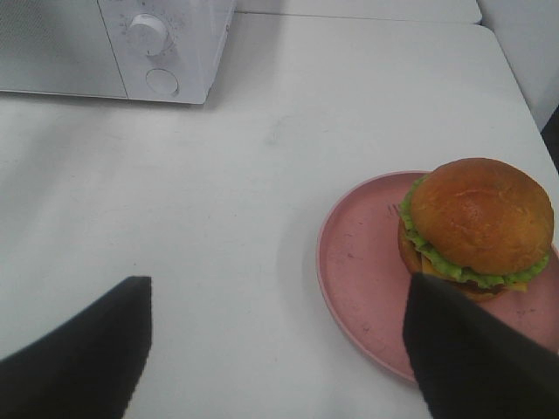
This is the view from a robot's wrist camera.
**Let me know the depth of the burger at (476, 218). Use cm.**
29.9 cm

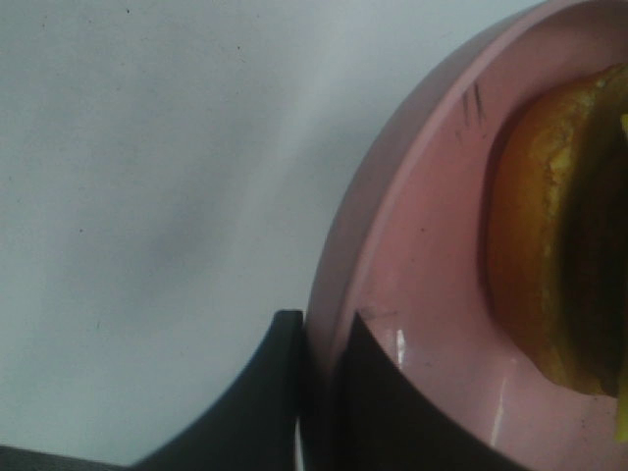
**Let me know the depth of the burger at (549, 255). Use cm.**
14.8 cm

